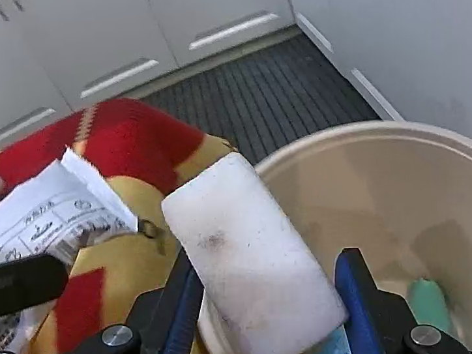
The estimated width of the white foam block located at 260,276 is 2.9cm.
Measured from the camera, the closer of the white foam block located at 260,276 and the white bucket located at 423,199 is the white foam block.
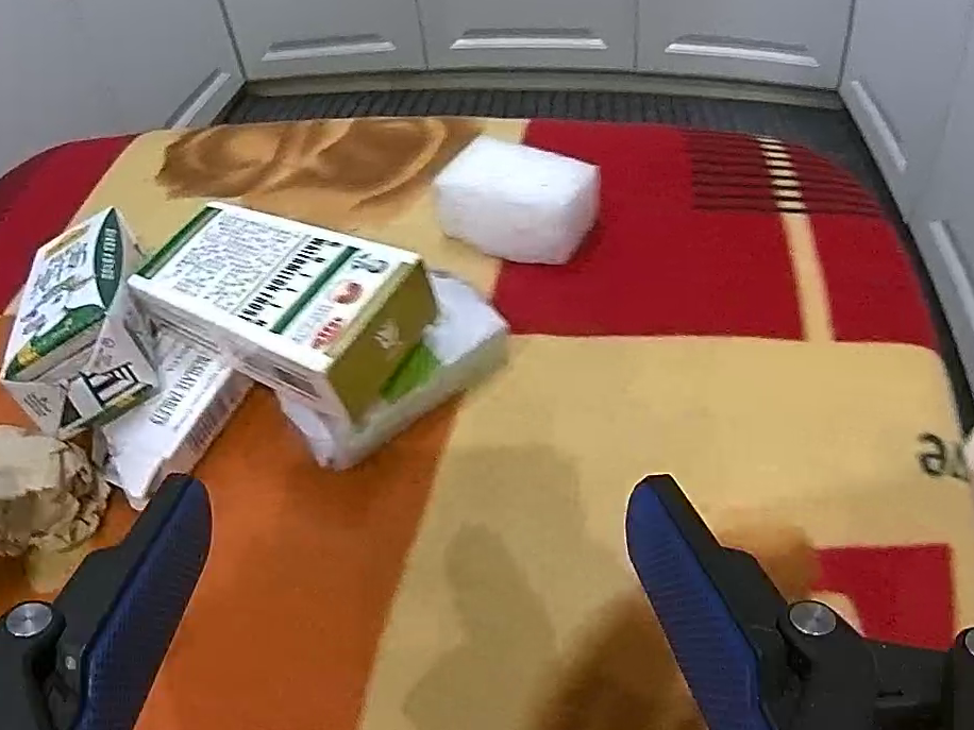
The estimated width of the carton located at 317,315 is 5.4cm.
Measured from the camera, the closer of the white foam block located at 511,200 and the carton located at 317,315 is the carton.
